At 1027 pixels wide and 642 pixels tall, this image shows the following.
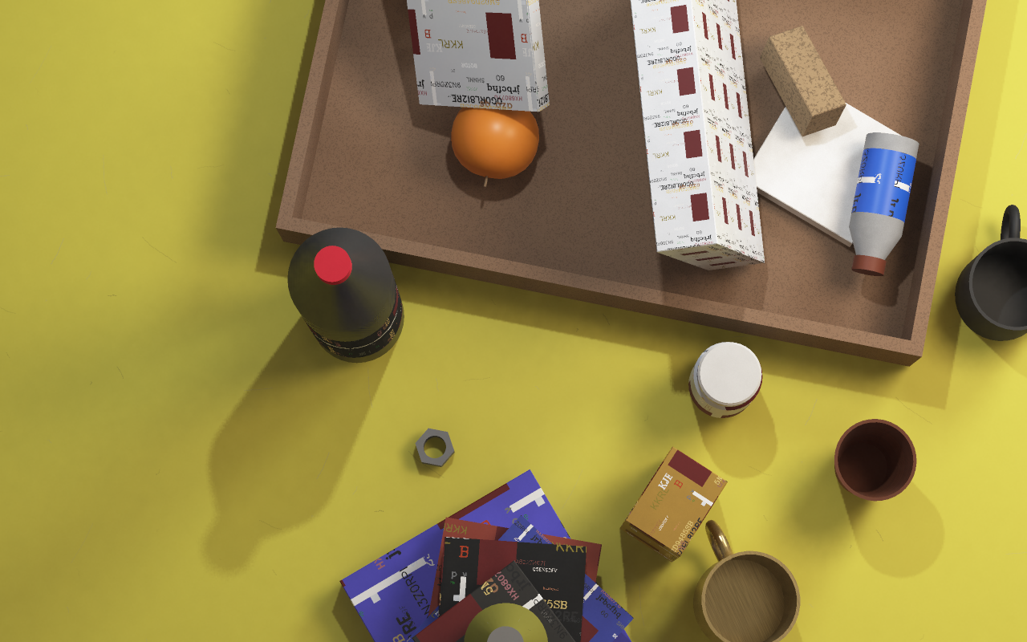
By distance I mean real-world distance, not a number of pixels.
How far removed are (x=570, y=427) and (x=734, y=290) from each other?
0.202 metres

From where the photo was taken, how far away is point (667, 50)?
7.127 ft

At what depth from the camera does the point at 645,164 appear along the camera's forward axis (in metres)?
2.370

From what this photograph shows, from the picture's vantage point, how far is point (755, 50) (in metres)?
2.384

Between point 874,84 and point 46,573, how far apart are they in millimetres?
903

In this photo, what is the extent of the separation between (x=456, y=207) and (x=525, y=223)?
6.8 centimetres

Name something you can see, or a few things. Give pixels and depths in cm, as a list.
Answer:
- box (673, 505): 220.0 cm
- cup (874, 460): 232.9 cm

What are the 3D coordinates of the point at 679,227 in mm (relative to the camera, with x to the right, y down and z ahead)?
(144, -81, 2159)

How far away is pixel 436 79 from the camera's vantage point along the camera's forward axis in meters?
2.309

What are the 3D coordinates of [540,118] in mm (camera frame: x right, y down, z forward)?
(26, -192, 2376)

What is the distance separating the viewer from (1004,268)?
92.65 inches

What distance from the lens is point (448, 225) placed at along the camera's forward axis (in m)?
2.362

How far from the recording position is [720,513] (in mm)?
2327

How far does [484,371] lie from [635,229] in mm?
196

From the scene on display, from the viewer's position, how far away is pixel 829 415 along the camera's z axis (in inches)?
92.09
